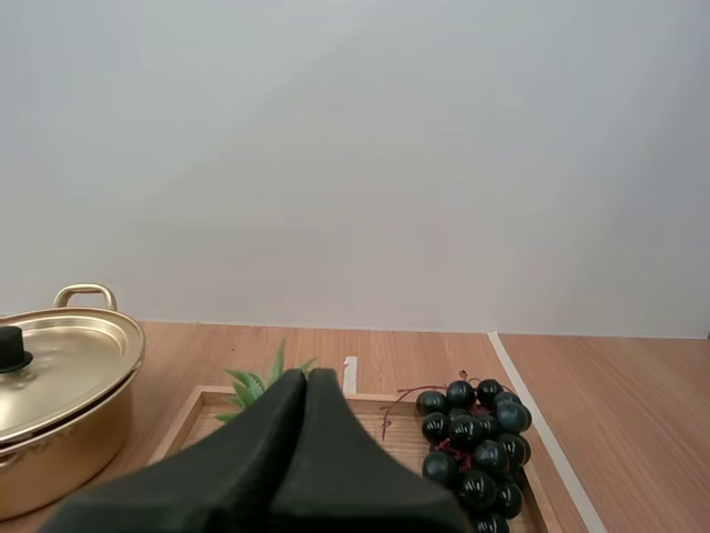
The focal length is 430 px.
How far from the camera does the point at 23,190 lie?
0.459 m

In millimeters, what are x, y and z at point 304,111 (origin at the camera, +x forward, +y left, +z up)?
(424, 53, 157)

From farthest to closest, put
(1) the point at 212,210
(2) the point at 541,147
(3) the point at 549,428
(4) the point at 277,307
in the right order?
(4) the point at 277,307 > (1) the point at 212,210 > (2) the point at 541,147 > (3) the point at 549,428

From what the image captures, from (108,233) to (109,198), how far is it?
4.1cm

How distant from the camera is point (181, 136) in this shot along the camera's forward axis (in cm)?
43.5

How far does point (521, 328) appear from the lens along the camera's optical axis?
0.506 metres

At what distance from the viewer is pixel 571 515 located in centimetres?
28.4

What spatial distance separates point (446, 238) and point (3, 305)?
0.530m

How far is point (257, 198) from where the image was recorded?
0.457 metres

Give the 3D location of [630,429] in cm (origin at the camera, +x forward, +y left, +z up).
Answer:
(36.1, -23.1, -13.4)

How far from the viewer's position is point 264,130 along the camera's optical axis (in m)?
0.431

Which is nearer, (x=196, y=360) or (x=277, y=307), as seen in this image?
(x=196, y=360)

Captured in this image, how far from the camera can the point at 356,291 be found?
1.620 feet

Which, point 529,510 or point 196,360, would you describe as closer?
point 529,510

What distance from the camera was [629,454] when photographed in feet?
1.096

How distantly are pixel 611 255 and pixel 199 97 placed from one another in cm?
46.7

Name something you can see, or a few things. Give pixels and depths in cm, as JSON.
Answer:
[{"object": "grapes", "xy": [474, 436], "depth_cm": 26.0}]

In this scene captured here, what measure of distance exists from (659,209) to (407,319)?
29.4 centimetres
